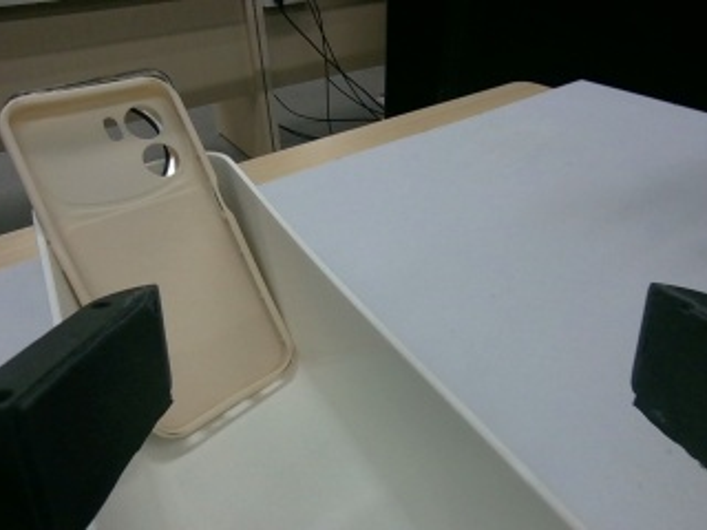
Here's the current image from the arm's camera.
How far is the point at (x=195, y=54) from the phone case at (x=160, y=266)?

That's roughly 148.0 cm.

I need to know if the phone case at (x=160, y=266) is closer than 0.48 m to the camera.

yep

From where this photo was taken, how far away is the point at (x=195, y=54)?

Close to 149.8 cm.

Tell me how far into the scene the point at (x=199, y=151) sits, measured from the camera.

Its depth is about 24.7 cm.

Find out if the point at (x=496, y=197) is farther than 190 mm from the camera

yep

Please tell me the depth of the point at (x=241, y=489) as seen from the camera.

The point at (x=241, y=489) sits about 21.0 cm away.

